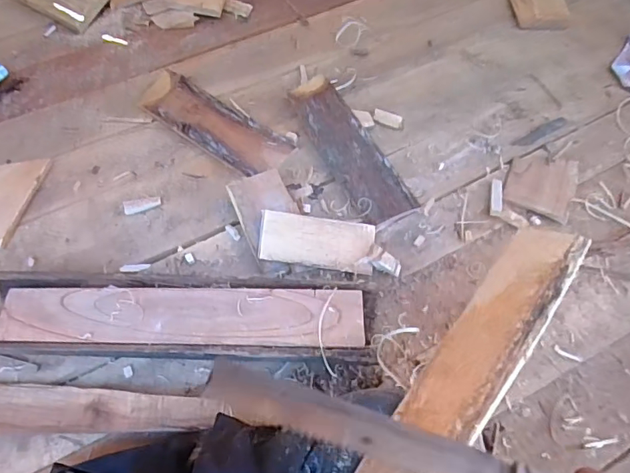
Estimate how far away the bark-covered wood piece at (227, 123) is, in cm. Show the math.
Opposite edges: (148, 87), (281, 164)
Real size ≈ 22.2 cm
Apparent size = √((281 − 148)² + (164 − 87)²) = 154 px
Focal length ≈ 480 px
Depth = focal length × real size / apparent size = 480 × 22.2 / 154 = 69.2 cm
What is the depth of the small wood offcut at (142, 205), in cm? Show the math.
Opposite edges: (123, 209), (162, 201)
Real size ≈ 5.2 cm
Apparent size = √((162 − 123)² + (209 − 201)²) = 40 px
Depth = focal length × real size / apparent size = 480 × 5.2 / 40 = 62.4 cm
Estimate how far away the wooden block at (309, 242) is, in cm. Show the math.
Opposite edges: (260, 233), (371, 249)
Real size ≈ 13.6 cm
Apparent size = √((371 − 260)² + (249 − 233)²) = 112 px
Depth = focal length × real size / apparent size = 480 × 13.6 / 112 = 58.3 cm
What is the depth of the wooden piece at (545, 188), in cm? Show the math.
Opposite edges: (506, 173), (575, 194)
Real size ≈ 9.7 cm
Apparent size = √((575 − 506)² + (194 − 173)²) = 72 px
Depth = focal length × real size / apparent size = 480 × 9.7 / 72 = 64.7 cm
